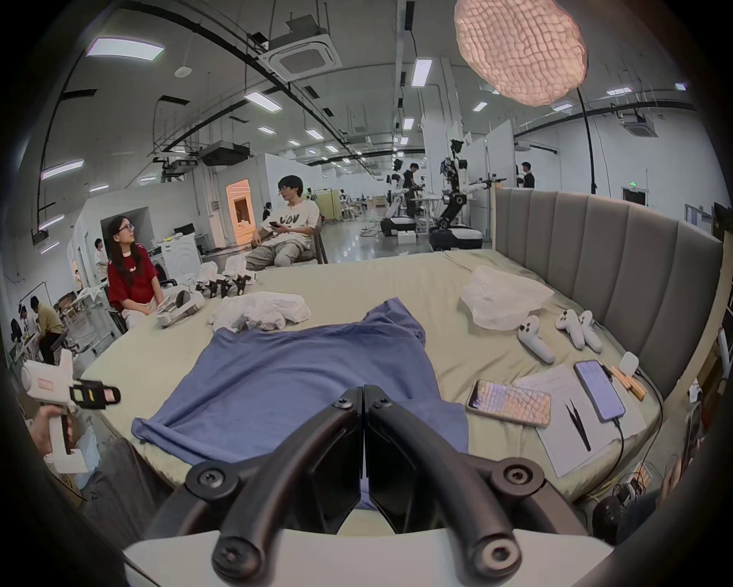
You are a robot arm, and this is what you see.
How far is the spot at pixel column 488, row 421 from where the picture was taken?
Answer:
~27.4 cm
How far is the spot at pixel column 305, row 162 away from the spot at pixel column 233, row 192?
Answer:
~274.2 cm
Where along the depth axis is the spot at pixel column 547, row 218, counting from the camera?
Answer:
~58.7 cm
Identify whichever of the spot at pixel column 419, row 312 and the spot at pixel column 233, row 192 lies farther from the camera.
Answer:
the spot at pixel column 233, row 192
the depth at the spot at pixel column 305, row 162?
Answer:
~661.8 cm
Which one's further back, the spot at pixel column 269, row 188 or the spot at pixel column 546, row 368?
Answer:
the spot at pixel column 269, row 188
Between the spot at pixel column 419, row 312 and the spot at pixel column 269, row 188, how far is it?
Answer:
~723.8 cm
